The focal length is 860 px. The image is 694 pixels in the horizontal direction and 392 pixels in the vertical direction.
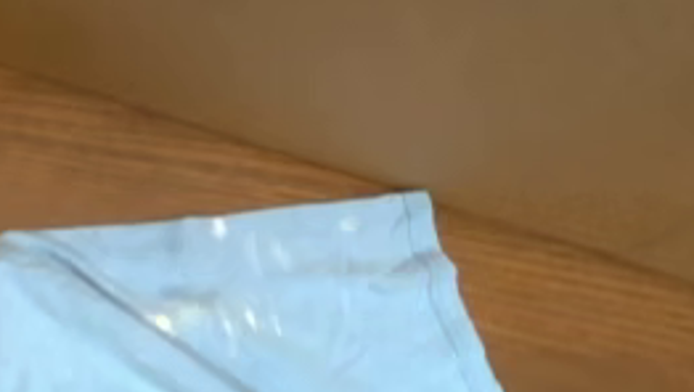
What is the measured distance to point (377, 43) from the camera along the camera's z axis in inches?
17.15

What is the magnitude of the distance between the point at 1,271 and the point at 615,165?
344 millimetres

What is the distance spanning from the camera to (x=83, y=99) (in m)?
0.50

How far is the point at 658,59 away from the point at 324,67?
155mm

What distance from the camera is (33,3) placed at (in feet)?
1.40

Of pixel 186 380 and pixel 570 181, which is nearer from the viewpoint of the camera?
pixel 186 380

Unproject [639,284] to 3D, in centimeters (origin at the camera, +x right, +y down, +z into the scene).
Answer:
(19.0, 5.9, 63.5)

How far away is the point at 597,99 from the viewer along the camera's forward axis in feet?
1.52

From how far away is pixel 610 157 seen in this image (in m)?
0.51

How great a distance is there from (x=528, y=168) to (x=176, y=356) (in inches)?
9.18

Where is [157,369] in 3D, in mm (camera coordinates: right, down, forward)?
(-101, 92, 450)

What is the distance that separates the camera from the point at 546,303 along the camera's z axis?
1.945 feet

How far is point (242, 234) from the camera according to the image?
512 mm

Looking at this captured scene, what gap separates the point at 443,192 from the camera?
57.2 centimetres

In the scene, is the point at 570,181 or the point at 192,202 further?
the point at 570,181

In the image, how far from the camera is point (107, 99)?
50.9 cm

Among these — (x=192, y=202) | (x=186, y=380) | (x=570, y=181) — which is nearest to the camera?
(x=186, y=380)

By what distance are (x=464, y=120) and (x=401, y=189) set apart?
94 millimetres

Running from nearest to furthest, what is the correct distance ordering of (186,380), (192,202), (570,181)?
1. (186,380)
2. (192,202)
3. (570,181)

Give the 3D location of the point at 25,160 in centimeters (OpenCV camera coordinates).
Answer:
(-18.4, -2.0, 46.8)

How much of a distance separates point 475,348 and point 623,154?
5.57 inches

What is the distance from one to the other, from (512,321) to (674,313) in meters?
0.13
